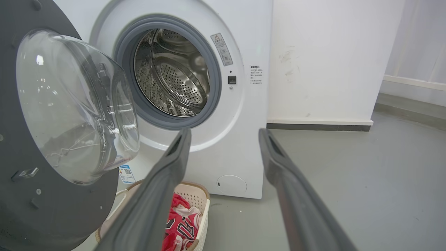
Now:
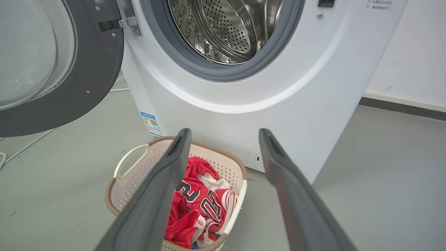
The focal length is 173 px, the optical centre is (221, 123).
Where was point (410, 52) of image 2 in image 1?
[313, 88]
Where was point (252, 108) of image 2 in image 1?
[205, 145]
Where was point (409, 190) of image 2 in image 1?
[333, 186]
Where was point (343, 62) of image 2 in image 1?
[249, 111]
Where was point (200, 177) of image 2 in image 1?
[175, 209]
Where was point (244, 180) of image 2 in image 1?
[208, 200]
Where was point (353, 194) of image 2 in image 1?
hidden
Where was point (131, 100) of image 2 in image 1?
hidden
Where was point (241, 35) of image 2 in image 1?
[194, 91]
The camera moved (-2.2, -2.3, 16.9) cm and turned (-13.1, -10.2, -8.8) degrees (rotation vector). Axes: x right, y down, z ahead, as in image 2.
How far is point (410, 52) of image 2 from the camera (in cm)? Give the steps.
In image 1: (313, 88)
Lens distortion: too large to triangulate
Depth ~ 64.2 cm
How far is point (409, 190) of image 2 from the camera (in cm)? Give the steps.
In image 1: (333, 186)
Lens distortion: too large to triangulate
Depth ~ 49.7 cm
